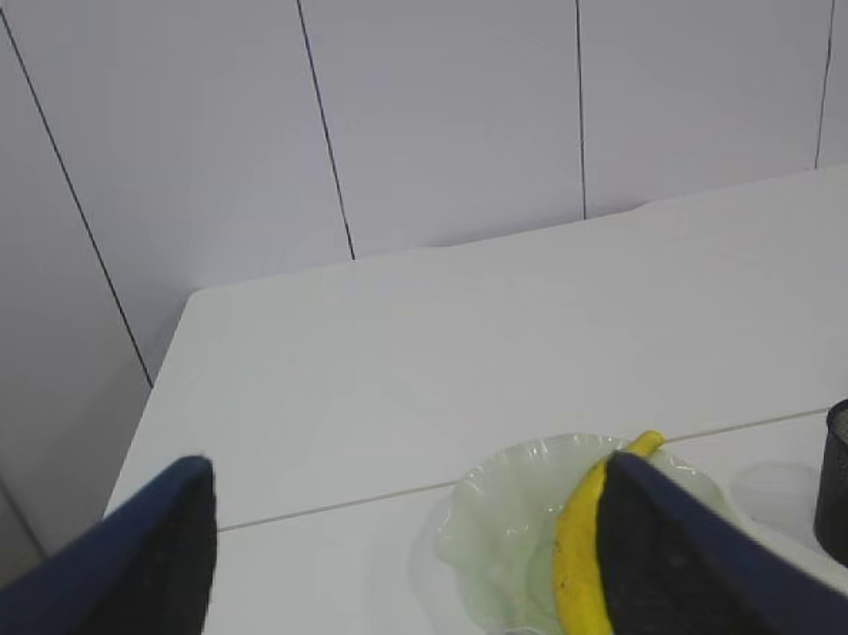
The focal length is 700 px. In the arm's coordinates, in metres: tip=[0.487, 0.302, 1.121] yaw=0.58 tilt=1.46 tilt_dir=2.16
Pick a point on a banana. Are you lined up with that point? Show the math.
Banana: at (584, 548)
Spot straight below the gripper: below the picture
Gap right in the picture: about 0.099 m
Gap up in the picture: about 0.284 m
Picture right, in the arm's axes = (cos(yaw), sin(yaw)) = (cos(0.58), sin(0.58)) = (0.836, 0.548)
Picture up, in the arm's axes = (-sin(yaw), cos(yaw)) = (-0.548, 0.836)
Move = gap right * picture right + gap up * picture up = 0.099 * (0.836, 0.548) + 0.284 * (-0.548, 0.836) = (-0.073, 0.292) m
New position = tip + move = (0.487, 0.302) + (-0.073, 0.292) = (0.414, 0.594) m
Distance to move = sqrt((-0.073)^2 + 0.292^2) = 0.301 m
Lined up (within 0.02 m)? 0.301 >= 0.02, so no
